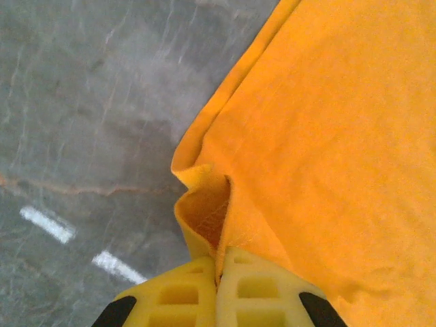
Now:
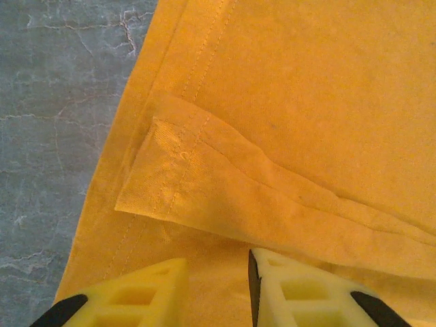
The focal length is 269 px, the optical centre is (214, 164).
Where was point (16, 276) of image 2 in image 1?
[224, 16]
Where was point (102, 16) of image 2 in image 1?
out of view
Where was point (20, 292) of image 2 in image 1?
[223, 30]
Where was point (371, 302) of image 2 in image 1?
on the gripper
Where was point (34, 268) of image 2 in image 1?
[239, 15]
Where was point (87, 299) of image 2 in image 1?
on the gripper
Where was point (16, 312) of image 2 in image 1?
[215, 44]
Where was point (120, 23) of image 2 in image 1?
out of view
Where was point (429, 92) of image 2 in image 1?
out of view
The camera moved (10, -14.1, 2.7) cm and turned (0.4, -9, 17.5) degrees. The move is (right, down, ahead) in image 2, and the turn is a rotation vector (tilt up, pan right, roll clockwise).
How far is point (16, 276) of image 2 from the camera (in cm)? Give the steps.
In image 1: (224, 16)
Lens distortion: small
With the camera's turn undone = (224, 16) rotated by (-0.4, 9, -17.5) degrees = (221, 15)
Parallax in y = 15 − 276 = -261 px
Pixels from centre = 15 − 164 = -149 px
Depth = (focal length × move down − pixels from centre × move ahead) / parallax = (269 × (-14.1) − (-149) × 2.7) / (-261) = (-3792.9 − (-402.3)) / (-261) = -3390.6 / (-261) = 13.0 cm
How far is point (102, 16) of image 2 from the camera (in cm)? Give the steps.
In image 1: out of view, so can't triangulate
Depth ≈ 12.8 cm
